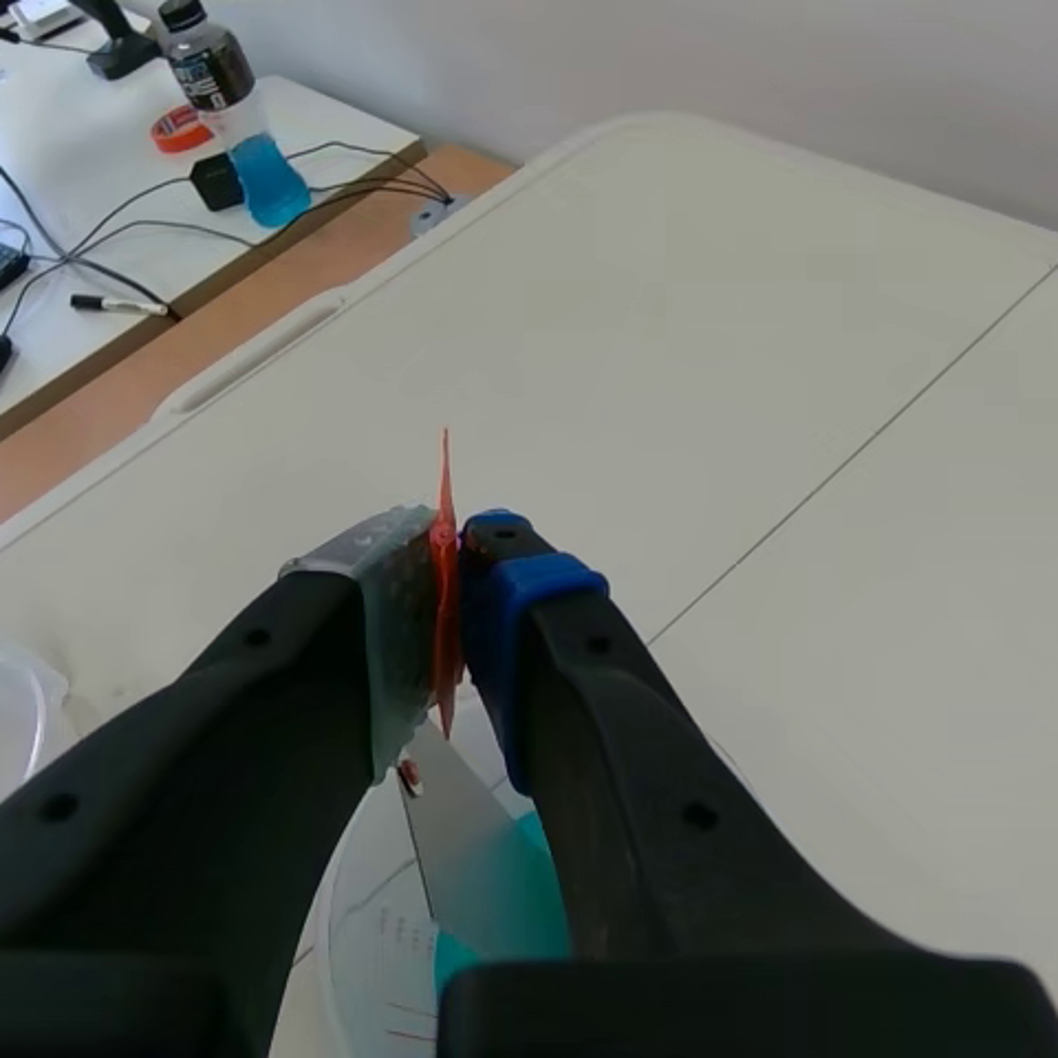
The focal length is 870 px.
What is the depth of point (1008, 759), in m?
0.244
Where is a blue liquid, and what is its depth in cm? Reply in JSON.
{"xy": [276, 192], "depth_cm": 92.4}
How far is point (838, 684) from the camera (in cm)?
26.9
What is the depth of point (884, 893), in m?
0.231
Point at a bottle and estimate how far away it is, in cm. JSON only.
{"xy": [203, 49], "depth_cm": 79.2}
